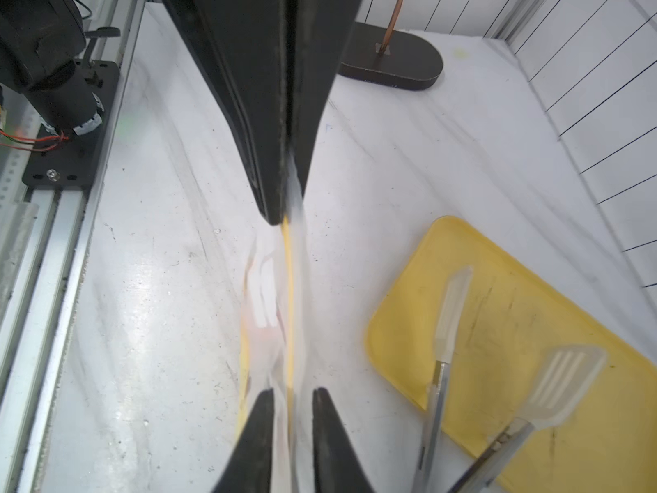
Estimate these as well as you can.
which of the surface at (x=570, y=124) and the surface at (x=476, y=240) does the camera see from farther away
surface at (x=570, y=124)
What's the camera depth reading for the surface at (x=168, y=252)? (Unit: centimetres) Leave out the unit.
28.3
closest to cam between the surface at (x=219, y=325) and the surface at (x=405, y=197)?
surface at (x=219, y=325)
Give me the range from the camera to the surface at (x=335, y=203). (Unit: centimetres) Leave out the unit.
36.3
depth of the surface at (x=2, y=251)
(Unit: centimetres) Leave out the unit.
23.7
